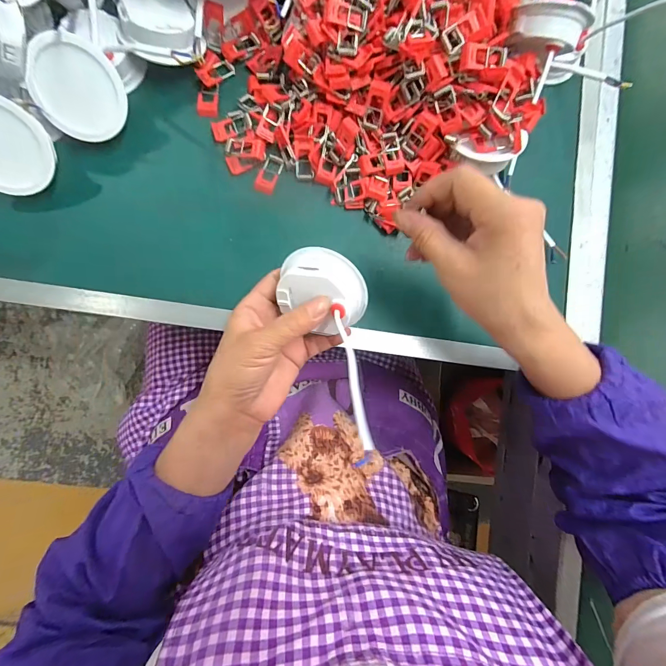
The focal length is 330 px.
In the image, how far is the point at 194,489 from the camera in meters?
0.243

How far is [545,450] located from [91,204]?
0.453m

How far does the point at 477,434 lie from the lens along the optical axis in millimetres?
840

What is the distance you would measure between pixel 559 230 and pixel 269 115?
0.311 m

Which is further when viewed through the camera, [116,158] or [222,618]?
[116,158]

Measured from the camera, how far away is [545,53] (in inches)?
11.44

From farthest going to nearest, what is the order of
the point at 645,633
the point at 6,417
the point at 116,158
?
the point at 6,417 > the point at 116,158 > the point at 645,633

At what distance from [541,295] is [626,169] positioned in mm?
491

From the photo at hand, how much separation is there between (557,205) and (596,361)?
0.194m

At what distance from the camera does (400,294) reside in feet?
1.056

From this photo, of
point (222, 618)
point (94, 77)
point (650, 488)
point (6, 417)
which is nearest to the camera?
point (222, 618)

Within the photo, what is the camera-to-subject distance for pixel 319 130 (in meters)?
0.315

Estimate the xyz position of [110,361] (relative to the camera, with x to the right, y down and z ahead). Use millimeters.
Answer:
(-635, 82, 957)

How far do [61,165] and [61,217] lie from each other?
48 mm

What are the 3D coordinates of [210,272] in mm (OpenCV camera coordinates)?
(-115, -57, 314)

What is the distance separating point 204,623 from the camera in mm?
179

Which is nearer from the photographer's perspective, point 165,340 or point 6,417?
point 165,340

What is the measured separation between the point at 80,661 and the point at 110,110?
40.1 centimetres

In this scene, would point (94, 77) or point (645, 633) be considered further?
point (94, 77)

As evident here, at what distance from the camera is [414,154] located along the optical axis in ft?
1.022

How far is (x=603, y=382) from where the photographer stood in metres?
0.227

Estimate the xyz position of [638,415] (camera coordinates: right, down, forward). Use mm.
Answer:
(209, 56, 229)

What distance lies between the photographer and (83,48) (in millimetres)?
263
